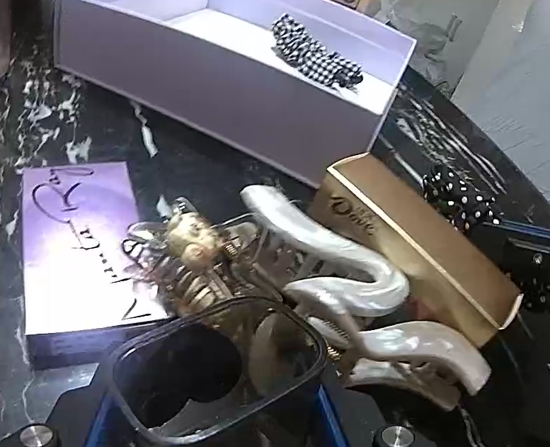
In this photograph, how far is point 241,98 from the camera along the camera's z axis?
236 millimetres

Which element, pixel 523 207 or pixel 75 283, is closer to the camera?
pixel 75 283

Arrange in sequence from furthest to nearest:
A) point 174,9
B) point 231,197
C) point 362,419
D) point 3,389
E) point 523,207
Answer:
point 174,9, point 523,207, point 231,197, point 3,389, point 362,419

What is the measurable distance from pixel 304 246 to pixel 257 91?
0.105 metres

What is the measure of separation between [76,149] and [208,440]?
190 mm

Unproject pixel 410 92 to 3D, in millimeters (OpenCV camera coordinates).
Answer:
(145, -136, 428)

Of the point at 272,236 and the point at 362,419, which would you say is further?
the point at 272,236

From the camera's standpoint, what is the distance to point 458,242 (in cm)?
17.8

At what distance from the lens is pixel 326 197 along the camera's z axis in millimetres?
189

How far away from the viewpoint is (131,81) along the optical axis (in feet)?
0.842

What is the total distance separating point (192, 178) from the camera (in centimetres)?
22.5

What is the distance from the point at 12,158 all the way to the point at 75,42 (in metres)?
0.106

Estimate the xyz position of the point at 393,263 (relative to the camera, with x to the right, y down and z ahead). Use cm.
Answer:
(4.9, 1.6, 17.4)

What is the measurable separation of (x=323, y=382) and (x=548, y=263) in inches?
5.24

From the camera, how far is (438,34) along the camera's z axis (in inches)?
82.70

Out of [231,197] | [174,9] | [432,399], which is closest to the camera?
[432,399]

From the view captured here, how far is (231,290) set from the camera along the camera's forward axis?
0.494 ft

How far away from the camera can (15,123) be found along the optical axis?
8.51 inches

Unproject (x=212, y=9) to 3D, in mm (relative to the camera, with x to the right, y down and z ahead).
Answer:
(-61, -233, 428)

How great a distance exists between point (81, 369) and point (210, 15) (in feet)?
1.257

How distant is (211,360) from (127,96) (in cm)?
21.5

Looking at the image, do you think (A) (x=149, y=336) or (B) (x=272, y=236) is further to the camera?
(B) (x=272, y=236)

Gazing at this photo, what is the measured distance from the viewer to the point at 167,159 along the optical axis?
0.231 meters
